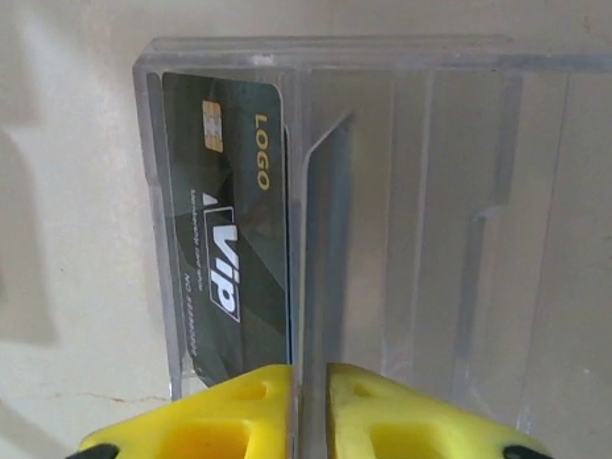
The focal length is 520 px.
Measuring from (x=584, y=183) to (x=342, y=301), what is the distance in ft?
0.244

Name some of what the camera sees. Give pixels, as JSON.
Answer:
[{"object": "clear box", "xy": [503, 139]}]

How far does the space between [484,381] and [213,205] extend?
0.101m

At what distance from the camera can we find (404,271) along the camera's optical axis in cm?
15.1

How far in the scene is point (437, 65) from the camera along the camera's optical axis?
0.130m

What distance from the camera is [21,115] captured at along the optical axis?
149mm

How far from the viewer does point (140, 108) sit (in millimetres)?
139

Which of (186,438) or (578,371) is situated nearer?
(186,438)

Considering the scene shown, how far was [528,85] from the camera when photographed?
129 millimetres

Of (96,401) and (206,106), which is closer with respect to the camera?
(206,106)

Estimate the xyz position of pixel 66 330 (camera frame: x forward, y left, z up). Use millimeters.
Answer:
(175, 81, -34)

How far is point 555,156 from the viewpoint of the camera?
134 millimetres

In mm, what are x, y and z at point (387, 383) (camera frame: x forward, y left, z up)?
(83, -13, -24)

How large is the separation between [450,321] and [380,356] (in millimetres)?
24

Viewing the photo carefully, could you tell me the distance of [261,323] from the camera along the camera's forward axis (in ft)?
0.385

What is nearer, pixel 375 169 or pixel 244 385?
pixel 244 385

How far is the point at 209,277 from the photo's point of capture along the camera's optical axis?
13.1cm

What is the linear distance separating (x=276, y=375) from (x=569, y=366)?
11.0 centimetres
